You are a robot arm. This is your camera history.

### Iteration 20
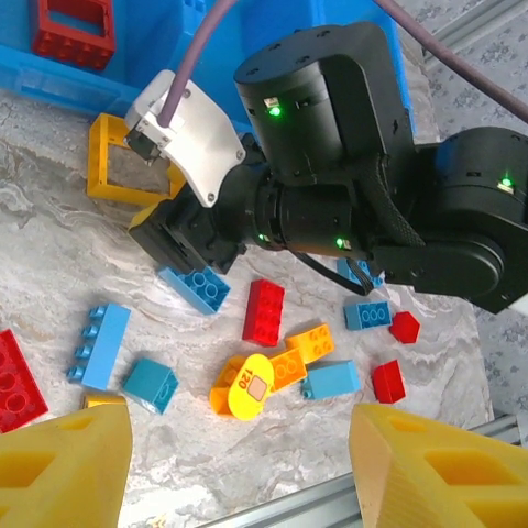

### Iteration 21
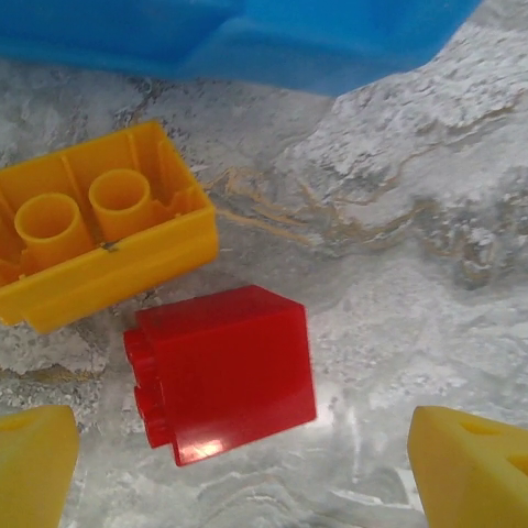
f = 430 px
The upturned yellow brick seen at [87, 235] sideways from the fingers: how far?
left 3.4 centimeters
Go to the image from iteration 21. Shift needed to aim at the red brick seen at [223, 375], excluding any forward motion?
left 0.4 centimeters, then up 0.4 centimeters
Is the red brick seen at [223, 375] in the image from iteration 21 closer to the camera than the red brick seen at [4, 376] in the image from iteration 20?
yes
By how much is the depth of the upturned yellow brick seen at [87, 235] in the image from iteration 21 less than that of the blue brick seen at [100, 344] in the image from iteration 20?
22.4 centimeters
